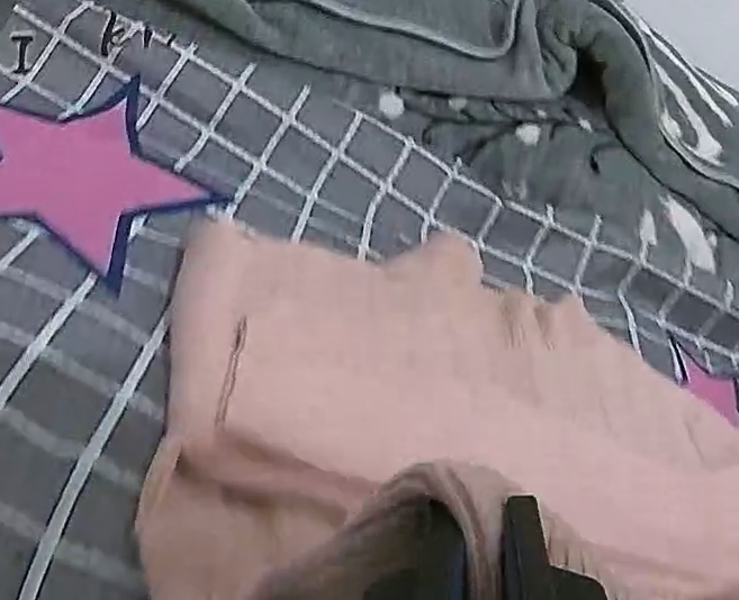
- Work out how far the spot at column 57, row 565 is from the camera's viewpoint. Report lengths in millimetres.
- ~200 millimetres
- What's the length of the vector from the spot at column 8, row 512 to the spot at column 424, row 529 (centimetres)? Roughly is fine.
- ~16 centimetres
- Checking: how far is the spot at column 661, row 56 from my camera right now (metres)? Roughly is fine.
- ~0.65 metres
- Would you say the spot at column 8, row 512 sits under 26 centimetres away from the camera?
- yes
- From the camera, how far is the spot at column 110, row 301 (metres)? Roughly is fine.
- ~0.31 metres
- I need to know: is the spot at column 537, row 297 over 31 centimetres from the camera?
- yes
